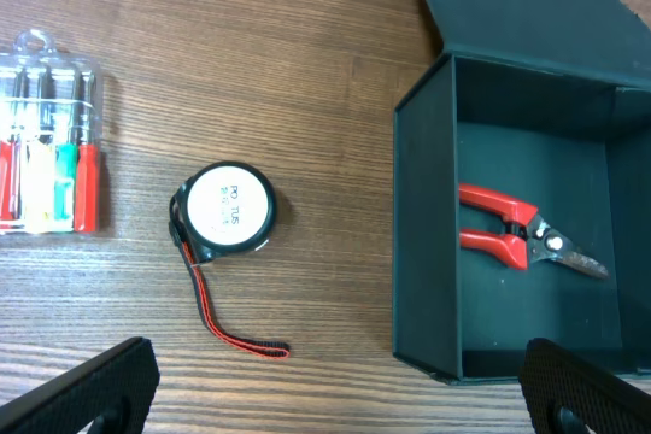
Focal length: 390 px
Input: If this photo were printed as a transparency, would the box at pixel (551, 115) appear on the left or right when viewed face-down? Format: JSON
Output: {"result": "left"}
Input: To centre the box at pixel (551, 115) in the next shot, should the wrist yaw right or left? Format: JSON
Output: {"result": "right"}
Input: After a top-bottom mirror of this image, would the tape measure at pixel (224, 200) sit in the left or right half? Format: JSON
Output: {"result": "left"}
